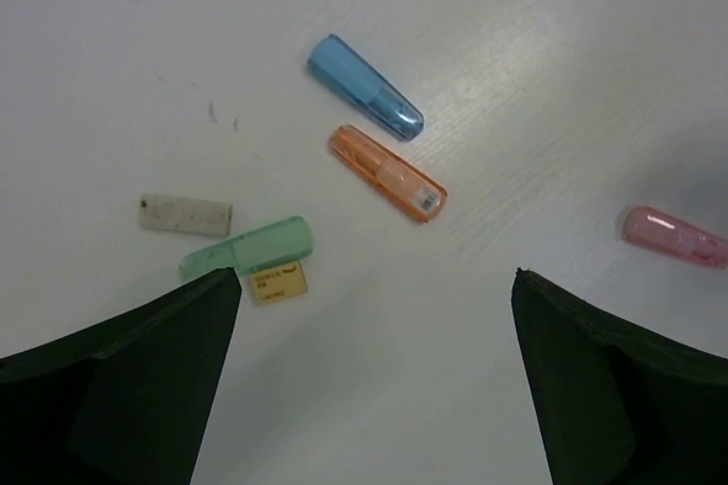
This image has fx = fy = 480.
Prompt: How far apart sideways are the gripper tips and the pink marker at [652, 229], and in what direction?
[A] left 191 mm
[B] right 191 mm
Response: [B] right 191 mm

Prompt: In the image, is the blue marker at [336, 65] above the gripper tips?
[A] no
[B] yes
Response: [B] yes

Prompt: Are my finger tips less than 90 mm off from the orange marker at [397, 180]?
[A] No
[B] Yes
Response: [A] No

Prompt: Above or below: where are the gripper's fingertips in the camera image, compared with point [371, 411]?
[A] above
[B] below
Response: [A] above

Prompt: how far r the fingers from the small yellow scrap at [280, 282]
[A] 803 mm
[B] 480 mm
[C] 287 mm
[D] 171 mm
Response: [D] 171 mm

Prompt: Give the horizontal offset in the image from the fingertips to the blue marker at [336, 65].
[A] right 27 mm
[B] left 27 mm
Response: [B] left 27 mm

